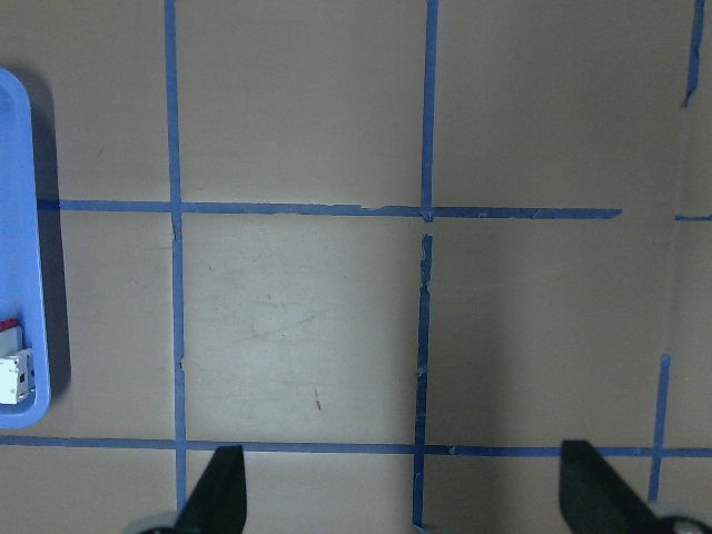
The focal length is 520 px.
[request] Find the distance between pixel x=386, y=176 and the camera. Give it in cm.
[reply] About 48.6cm.
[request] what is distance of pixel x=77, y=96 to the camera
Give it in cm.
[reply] About 47.7cm.
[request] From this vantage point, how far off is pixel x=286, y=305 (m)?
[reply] About 0.502m.
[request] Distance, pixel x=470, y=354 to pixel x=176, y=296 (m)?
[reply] About 0.292m.
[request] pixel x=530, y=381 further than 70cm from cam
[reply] No.
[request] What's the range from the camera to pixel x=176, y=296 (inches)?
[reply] About 19.7in.
